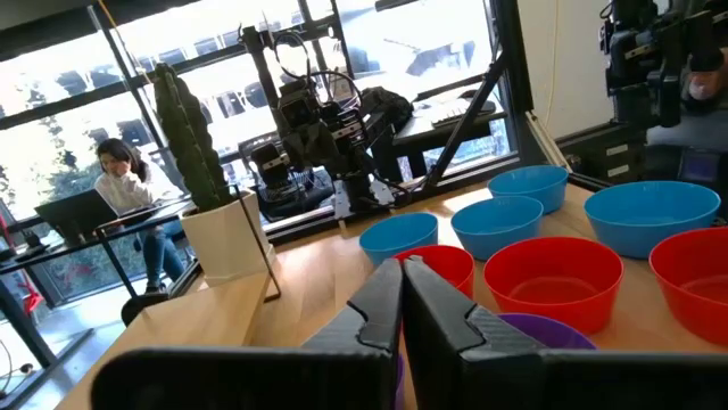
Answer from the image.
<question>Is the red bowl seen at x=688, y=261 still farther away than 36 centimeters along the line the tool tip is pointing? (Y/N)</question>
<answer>N</answer>
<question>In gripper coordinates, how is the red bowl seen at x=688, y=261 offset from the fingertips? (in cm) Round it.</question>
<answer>right: 29 centimeters; down: 11 centimeters; forward: 20 centimeters</answer>
